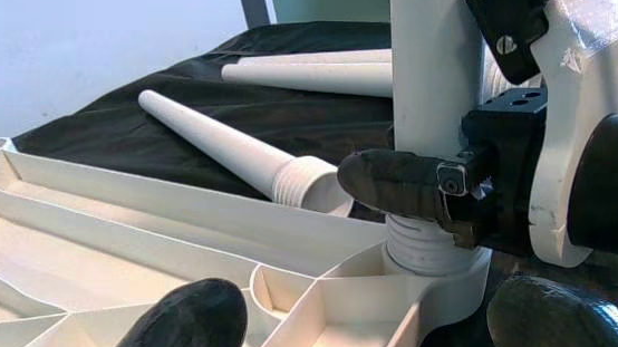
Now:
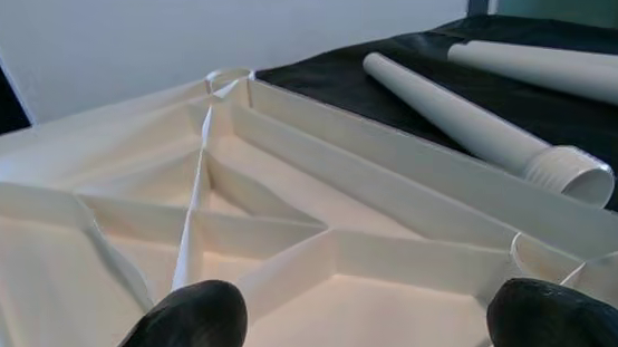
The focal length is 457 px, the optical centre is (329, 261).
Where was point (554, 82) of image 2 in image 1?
[318, 84]
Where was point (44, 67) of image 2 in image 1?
out of view
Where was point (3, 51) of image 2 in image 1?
out of view
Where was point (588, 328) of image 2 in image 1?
on the gripper
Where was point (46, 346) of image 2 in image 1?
out of view
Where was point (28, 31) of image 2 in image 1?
out of view
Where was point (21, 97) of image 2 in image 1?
out of view
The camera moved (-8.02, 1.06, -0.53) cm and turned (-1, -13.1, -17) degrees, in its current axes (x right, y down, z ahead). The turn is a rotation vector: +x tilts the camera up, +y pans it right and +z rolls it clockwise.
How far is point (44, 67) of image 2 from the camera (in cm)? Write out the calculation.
Match in image 1: out of view, so can't triangulate
Depth by eye ≈ 48.0 cm
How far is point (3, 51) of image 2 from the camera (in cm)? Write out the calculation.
Match in image 1: out of view, so can't triangulate
Depth by eye ≈ 45.6 cm
